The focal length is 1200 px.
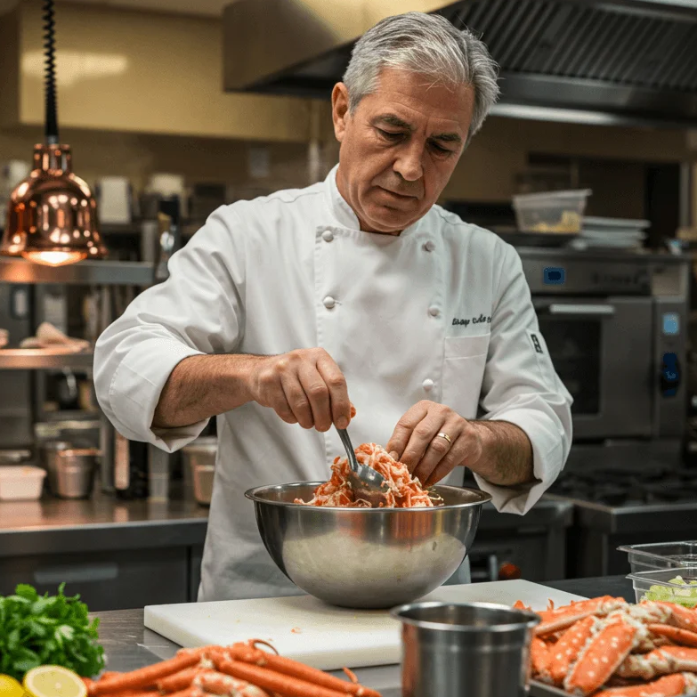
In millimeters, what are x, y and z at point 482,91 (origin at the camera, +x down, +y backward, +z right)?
(-443, -2081, 231)

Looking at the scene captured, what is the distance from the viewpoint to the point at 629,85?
4001 mm

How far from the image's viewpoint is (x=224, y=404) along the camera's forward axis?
1.85m

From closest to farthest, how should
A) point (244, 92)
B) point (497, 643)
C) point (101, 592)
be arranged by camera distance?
point (497, 643)
point (101, 592)
point (244, 92)

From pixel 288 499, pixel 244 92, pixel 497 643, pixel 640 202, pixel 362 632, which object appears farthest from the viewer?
pixel 640 202

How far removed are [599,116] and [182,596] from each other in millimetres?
2187

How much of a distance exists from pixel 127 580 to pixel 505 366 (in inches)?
56.4

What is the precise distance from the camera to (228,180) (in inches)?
317

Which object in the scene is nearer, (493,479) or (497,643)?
(497,643)

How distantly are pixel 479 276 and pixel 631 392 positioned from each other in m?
2.28

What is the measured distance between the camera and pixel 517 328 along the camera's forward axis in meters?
2.29

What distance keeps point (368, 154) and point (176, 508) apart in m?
1.69

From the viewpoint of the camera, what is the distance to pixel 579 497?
368 cm

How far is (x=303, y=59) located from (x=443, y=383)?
5.63ft

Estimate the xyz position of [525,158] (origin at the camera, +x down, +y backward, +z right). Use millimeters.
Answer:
(-1354, -8580, 1259)

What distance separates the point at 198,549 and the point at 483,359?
1336mm

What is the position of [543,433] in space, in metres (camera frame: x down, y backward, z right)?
(0.14, -2.05, 0.33)

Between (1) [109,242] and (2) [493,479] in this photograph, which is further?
(1) [109,242]

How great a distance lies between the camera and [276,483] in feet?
6.98

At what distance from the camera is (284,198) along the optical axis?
228 cm

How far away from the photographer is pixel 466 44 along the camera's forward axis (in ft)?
6.68

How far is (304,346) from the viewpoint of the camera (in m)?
2.18
